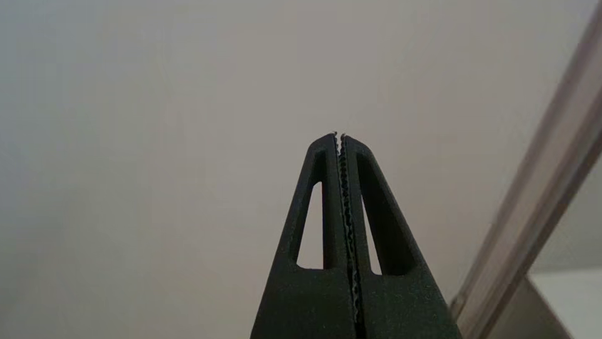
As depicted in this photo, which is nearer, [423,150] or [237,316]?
[423,150]

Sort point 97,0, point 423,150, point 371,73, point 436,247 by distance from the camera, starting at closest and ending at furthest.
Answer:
point 97,0 < point 371,73 < point 423,150 < point 436,247

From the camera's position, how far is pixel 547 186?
19.72 inches

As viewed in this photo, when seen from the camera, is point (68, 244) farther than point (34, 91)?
Yes

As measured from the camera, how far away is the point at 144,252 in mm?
479

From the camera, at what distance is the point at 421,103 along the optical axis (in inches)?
15.86

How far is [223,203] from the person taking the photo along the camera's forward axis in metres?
0.451

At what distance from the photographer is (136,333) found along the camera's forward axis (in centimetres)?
57.6

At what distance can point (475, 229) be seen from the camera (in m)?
0.562

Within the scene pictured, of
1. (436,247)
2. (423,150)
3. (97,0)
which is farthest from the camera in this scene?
(436,247)

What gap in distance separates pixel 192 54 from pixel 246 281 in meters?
0.323

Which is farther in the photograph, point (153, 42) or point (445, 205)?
point (445, 205)

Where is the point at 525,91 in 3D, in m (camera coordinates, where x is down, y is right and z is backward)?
(-0.079, 0.229, -0.412)

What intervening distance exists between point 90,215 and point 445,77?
39.1 centimetres

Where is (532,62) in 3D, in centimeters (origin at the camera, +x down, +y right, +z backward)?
(-10.3, 22.3, -38.9)

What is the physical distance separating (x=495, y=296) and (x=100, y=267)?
0.599 metres

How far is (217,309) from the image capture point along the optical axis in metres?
0.576

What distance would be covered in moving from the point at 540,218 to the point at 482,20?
0.314 m

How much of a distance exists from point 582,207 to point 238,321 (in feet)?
1.640

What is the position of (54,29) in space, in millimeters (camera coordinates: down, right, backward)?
(-110, -193, -313)

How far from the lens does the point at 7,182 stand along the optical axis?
1.279 feet

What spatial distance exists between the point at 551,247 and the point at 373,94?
1.274 feet

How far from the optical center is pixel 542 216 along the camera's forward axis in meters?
0.535
